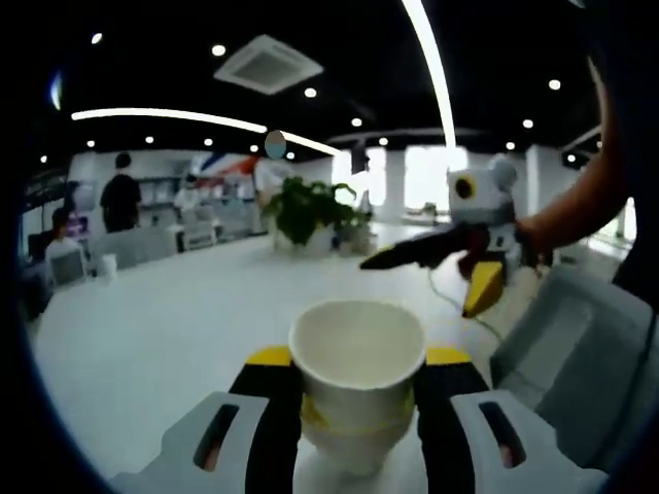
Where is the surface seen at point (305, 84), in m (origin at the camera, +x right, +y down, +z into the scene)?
(-0.709, -2.582, 2.588)

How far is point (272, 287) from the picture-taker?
1.672ft

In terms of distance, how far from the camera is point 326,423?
82 mm

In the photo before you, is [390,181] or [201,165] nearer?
[201,165]

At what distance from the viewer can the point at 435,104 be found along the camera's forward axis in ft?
10.14

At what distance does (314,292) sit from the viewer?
491mm

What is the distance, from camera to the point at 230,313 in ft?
1.21

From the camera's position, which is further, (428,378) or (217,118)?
(217,118)

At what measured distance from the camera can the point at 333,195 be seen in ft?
2.45

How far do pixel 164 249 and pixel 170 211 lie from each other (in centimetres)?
237.4

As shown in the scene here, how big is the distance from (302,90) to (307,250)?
10.870 feet

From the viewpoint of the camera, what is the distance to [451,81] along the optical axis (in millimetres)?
2239

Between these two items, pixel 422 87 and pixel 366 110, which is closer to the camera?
pixel 422 87

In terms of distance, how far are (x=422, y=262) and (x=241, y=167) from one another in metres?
6.05

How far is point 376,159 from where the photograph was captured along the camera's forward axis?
5.51m

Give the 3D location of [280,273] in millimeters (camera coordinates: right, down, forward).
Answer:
(-209, 60, 622)

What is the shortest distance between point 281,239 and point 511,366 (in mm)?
882

